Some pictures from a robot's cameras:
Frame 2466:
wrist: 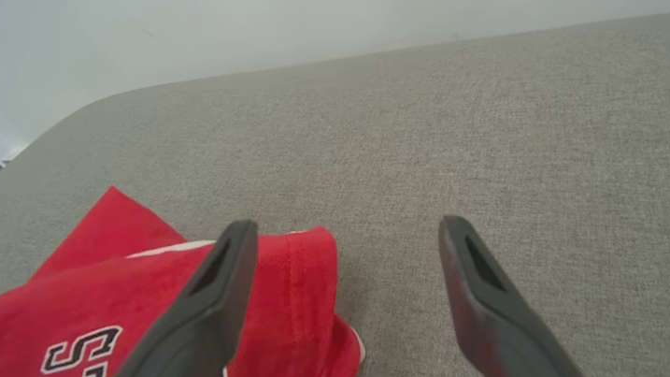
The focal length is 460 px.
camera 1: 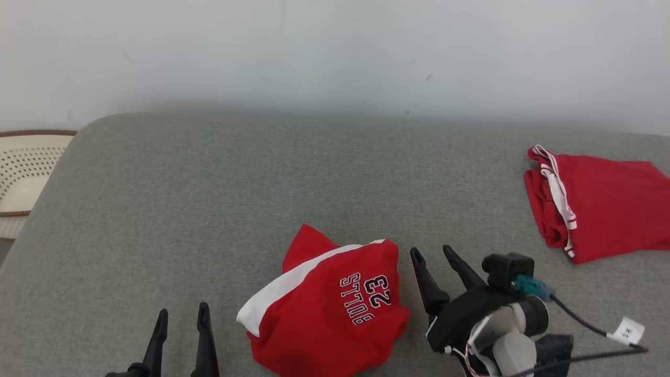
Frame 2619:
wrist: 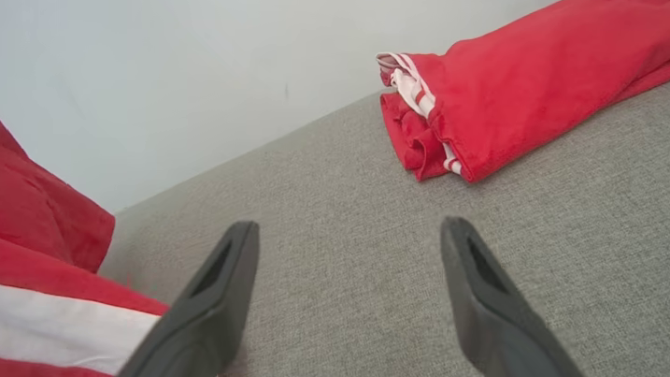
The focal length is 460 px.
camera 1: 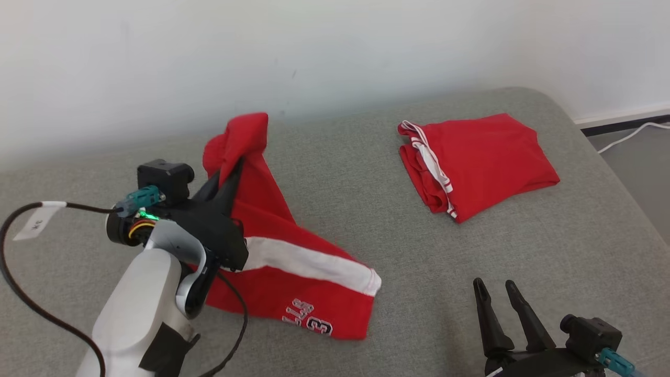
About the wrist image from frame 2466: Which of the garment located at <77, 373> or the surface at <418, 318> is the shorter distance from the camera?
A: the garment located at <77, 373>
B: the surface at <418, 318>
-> A
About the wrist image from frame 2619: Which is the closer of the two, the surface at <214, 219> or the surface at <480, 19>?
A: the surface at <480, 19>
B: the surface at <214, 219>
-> B
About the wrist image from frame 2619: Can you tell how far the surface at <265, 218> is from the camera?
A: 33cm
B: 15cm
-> A
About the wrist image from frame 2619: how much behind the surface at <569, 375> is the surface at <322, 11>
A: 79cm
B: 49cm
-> B
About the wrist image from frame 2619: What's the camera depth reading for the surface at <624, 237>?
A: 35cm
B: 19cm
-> B
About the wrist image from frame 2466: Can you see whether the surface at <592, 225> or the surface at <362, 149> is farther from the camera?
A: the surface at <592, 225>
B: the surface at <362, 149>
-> B
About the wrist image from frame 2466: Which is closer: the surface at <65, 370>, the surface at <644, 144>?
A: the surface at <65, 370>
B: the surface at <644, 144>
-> A
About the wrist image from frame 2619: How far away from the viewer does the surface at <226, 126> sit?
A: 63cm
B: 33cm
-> A
